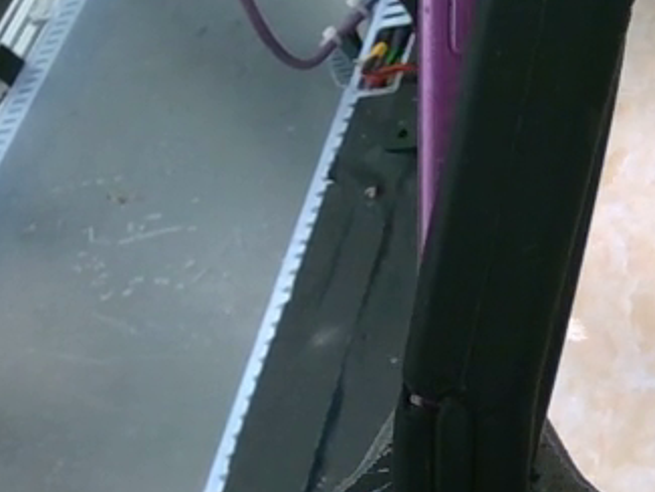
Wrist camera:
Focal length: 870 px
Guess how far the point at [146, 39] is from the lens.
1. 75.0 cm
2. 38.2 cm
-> 1. 75.0 cm
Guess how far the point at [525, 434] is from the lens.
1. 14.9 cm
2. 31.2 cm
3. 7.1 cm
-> 3. 7.1 cm
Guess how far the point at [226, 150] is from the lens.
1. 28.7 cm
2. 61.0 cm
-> 2. 61.0 cm
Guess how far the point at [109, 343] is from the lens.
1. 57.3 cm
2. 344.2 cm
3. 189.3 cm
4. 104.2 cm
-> 1. 57.3 cm
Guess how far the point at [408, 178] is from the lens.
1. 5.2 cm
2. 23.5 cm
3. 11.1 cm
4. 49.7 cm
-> 4. 49.7 cm
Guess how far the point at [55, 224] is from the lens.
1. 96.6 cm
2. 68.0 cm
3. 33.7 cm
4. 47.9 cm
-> 2. 68.0 cm
